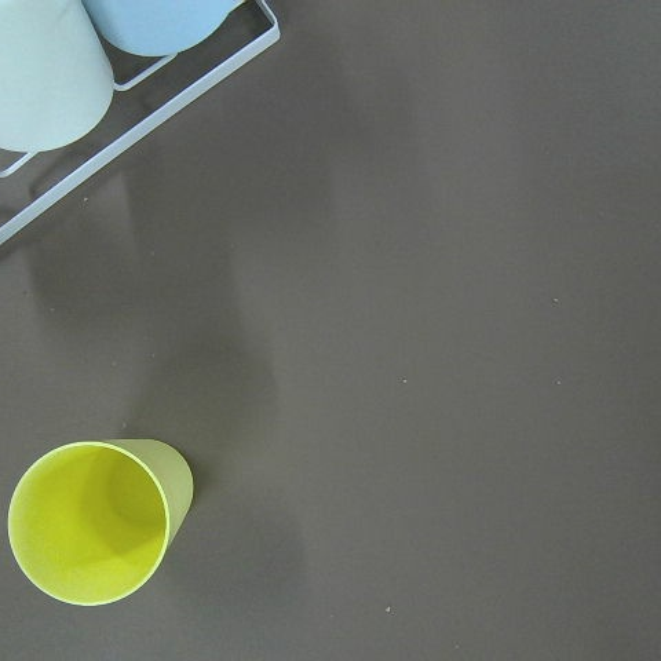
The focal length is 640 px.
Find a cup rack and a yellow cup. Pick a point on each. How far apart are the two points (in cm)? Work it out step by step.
Cup rack: pixel (135, 146), depth ~ 38.3 cm
Yellow cup: pixel (98, 521), depth ~ 35.3 cm
Offset across the image ~ 21.6 cm
Depth offset = 38.3 - 35.3 = 3.0 cm
Distance = sqrt(offset across the image**2 + depth offset**2) = sqrt(21.6**2 + 3.0**2) = 21.8 cm
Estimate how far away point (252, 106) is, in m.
0.38
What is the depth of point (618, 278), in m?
0.38
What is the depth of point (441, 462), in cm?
37.4
